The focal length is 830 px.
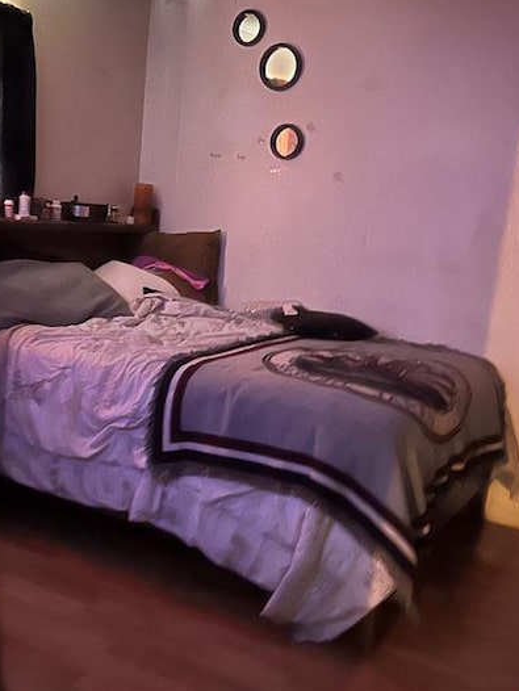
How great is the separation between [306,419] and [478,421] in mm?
1058

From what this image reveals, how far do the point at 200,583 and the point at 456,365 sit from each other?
1.36 m

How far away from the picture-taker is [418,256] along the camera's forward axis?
154 inches

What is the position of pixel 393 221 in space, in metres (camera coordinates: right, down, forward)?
(0.62, -0.58, 3.95)

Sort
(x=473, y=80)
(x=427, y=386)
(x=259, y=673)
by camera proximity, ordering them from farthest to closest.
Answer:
(x=473, y=80), (x=427, y=386), (x=259, y=673)

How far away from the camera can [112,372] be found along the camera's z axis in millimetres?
2861

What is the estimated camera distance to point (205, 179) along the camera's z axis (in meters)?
4.42

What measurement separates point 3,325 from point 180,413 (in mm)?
934

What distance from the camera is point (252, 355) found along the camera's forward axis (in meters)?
3.08

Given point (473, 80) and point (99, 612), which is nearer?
point (99, 612)

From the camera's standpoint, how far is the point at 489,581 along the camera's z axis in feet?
10.4

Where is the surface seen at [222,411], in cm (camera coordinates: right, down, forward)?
(-12, 21, 267)

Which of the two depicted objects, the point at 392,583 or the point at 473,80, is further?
the point at 473,80

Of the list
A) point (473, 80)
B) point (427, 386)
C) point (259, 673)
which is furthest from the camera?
point (473, 80)

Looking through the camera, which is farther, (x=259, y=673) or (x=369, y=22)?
(x=369, y=22)

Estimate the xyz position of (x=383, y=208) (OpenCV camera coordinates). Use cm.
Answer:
(58, -64, 397)

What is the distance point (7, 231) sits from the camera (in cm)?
371

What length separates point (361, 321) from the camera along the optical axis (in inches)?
159

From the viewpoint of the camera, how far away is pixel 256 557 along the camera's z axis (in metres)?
2.62

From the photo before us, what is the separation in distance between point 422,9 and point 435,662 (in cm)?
278

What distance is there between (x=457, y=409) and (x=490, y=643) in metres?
0.80

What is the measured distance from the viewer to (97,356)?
9.62 ft

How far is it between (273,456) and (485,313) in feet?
5.37
